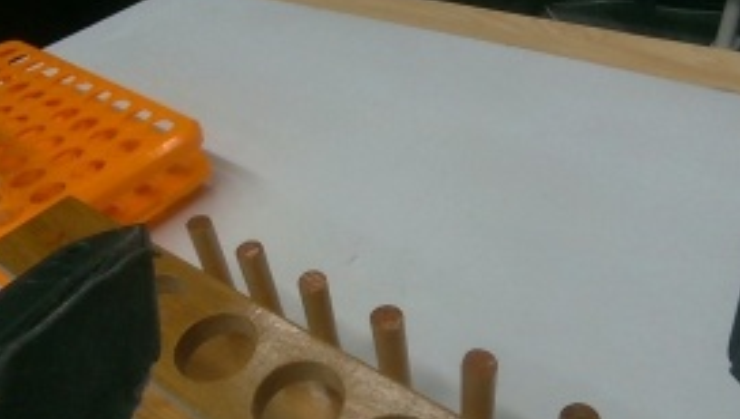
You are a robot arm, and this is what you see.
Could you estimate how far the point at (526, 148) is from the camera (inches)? approx. 13.9 inches
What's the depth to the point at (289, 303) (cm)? approx. 28.4 centimeters
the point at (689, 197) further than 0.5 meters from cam nope
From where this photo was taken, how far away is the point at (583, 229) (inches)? approx. 11.6 inches
